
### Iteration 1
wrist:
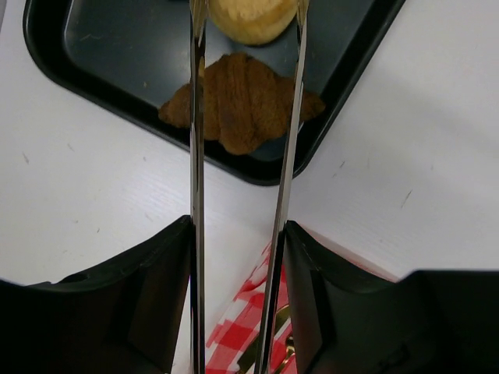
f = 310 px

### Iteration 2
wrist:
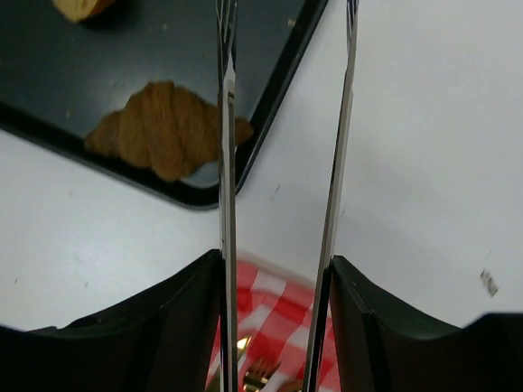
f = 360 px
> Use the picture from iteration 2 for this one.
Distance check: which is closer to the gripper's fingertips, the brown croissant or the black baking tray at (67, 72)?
the brown croissant
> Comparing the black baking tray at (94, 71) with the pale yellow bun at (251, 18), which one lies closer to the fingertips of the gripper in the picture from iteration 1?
the pale yellow bun

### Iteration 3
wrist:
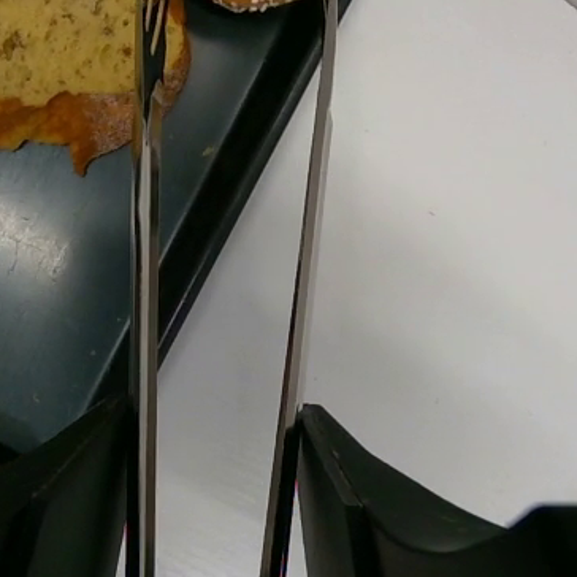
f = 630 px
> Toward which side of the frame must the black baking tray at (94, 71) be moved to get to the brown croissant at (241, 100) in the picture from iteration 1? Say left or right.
right
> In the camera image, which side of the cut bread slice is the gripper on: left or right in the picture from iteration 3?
right
